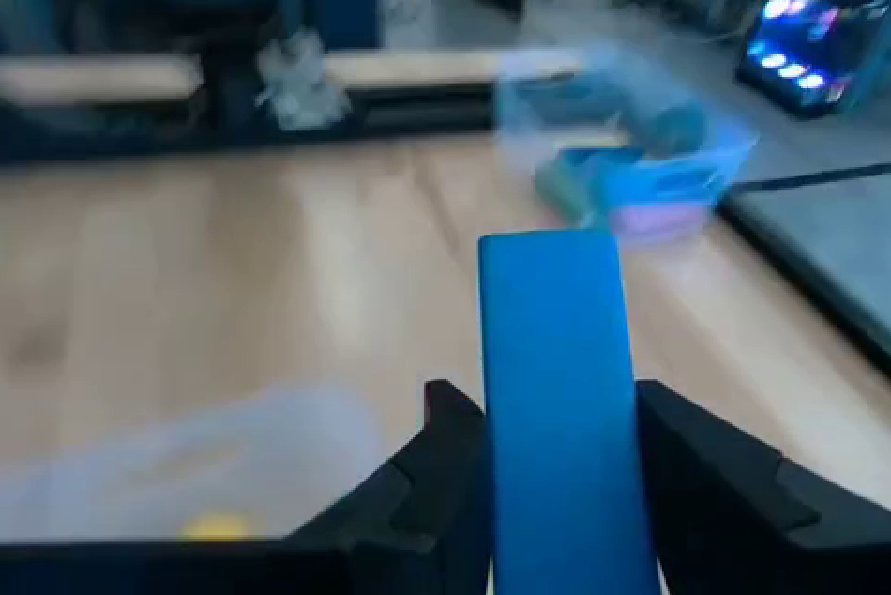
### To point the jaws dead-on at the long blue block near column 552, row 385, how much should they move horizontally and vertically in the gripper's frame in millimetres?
3 millimeters left, 12 millimeters up

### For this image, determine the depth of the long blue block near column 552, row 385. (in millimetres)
94 millimeters

